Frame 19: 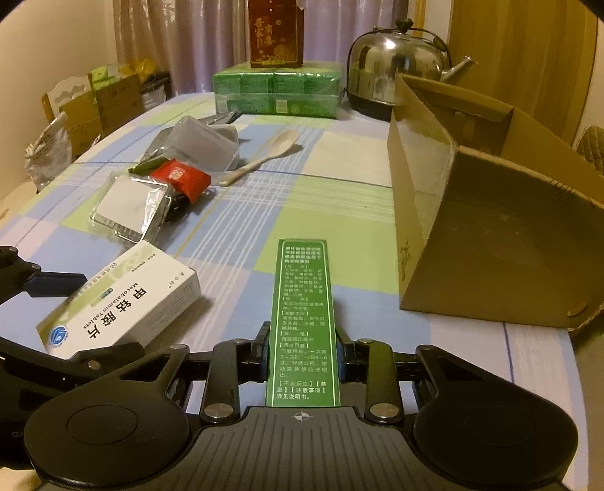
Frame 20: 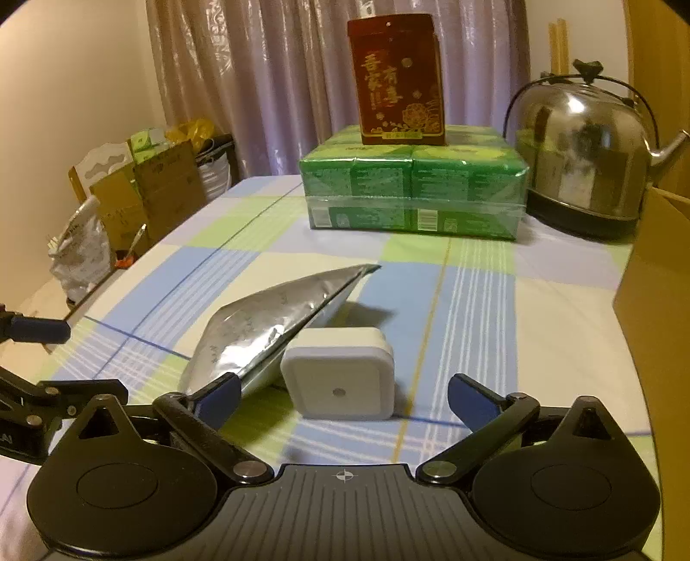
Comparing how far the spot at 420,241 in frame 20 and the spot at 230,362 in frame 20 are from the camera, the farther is the spot at 420,241 in frame 20.
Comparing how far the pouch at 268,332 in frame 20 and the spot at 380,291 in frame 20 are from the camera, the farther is the spot at 380,291 in frame 20.
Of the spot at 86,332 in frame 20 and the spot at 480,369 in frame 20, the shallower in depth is the spot at 480,369 in frame 20.
